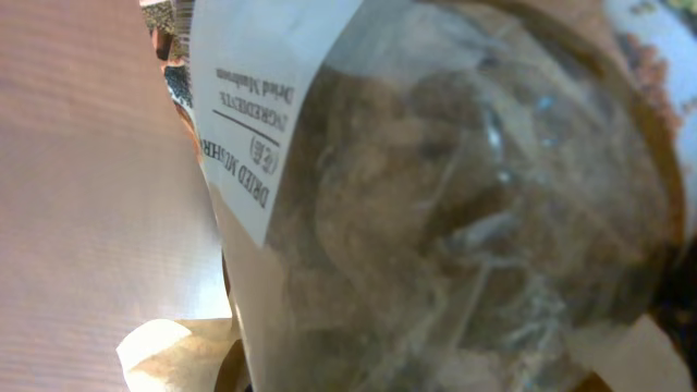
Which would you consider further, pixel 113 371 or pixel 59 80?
pixel 113 371

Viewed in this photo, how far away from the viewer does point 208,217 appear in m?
0.227

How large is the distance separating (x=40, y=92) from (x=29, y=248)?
94mm

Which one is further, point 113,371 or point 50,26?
point 113,371

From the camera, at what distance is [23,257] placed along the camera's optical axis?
21.1cm

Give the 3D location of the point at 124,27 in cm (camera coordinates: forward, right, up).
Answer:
(20.8, -13.4, 10.0)

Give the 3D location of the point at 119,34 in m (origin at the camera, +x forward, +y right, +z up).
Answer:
(0.208, -0.138, 0.096)

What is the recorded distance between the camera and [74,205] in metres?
0.213

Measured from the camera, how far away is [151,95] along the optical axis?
0.701 feet

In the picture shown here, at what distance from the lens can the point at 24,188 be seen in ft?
0.682

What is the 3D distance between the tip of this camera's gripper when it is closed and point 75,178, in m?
0.207

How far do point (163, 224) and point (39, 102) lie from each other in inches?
3.87

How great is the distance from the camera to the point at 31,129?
0.205 metres

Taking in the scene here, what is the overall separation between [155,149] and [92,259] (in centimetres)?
7.9

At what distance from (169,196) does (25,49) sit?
11.3cm

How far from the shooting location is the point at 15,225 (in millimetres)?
209

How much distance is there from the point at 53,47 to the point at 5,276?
0.139 m

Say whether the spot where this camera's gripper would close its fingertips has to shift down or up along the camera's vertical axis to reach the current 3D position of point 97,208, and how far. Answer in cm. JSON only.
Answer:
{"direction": "up", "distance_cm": 2.6}

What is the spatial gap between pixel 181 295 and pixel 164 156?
90mm

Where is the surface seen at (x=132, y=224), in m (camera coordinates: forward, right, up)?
(0.220, -0.137, -0.018)

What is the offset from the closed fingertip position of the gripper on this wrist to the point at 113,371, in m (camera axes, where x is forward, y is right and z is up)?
(0.131, -0.153, -0.080)

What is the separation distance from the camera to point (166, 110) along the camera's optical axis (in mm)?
216

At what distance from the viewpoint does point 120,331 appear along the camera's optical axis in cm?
22.5
